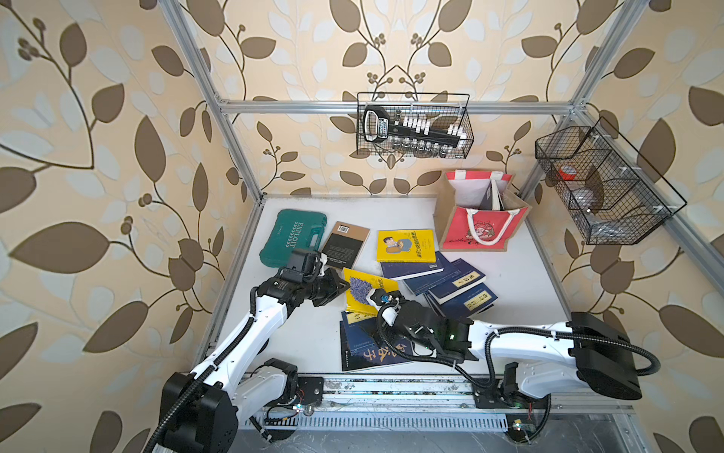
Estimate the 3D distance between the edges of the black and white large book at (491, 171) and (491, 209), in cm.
15.6
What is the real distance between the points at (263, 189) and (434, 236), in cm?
77.6
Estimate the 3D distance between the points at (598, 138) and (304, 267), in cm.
89.4
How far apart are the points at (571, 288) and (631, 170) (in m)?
0.442
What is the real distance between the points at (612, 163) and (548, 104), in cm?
30.1
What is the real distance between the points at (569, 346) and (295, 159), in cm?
102.2
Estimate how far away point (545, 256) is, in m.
1.081
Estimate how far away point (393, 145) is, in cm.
91.1
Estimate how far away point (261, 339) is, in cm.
49.7
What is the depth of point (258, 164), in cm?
113.5
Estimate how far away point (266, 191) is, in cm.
125.1
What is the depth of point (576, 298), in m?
0.944
